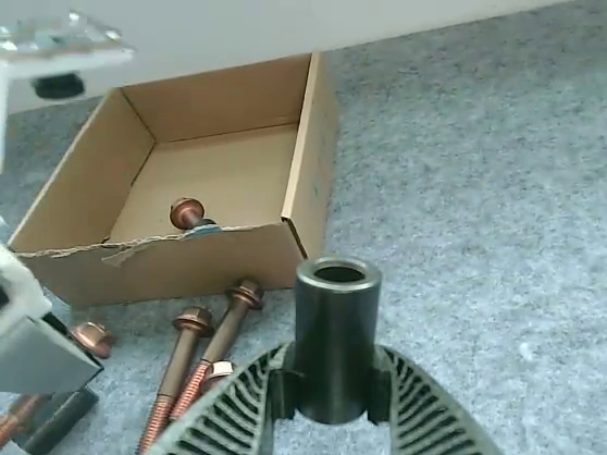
Order the upright black sleeve near [335, 328] and the box near [219, 175] by distance to the camera: which is closest?
upright black sleeve
Measure the width of the upright black sleeve near [335, 328] from the image. Give it in mm. Roughly is fine. Digits only.
17
what is distance between the upright black sleeve near [335, 328] and the box near [219, 175]
Give it in mm. Roughly is fine. Digits only.
262
What is the longest measurement of the upright black sleeve near [335, 328] (mm)? Roughly is fine. Digits only.
38
